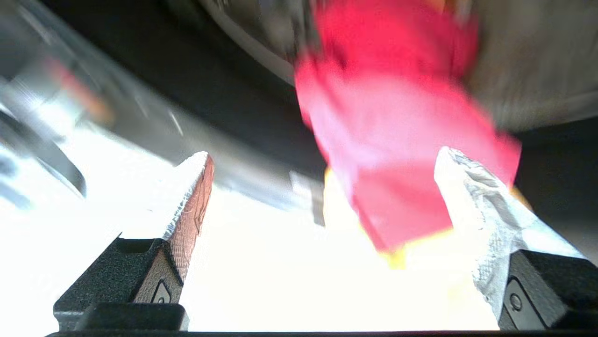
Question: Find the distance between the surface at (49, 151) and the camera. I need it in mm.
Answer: 272

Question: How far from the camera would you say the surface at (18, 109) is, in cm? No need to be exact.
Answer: 22

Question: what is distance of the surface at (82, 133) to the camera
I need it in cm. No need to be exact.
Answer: 29

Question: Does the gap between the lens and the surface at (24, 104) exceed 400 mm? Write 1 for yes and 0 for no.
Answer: 0

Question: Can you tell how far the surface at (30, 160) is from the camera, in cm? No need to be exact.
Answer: 26

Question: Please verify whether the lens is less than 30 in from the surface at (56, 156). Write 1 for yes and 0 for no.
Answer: 1

